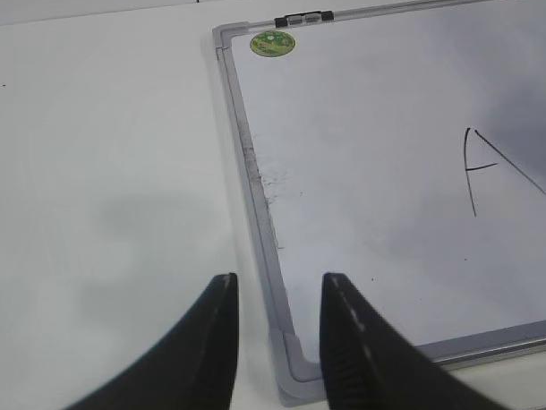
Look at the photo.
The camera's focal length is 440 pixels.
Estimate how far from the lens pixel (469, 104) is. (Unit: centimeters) About 44.6 cm
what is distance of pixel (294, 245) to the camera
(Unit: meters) About 0.351 m
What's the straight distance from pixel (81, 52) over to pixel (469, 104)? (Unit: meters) About 0.450 m
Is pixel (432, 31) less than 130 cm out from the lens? Yes
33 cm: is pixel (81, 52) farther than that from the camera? Yes
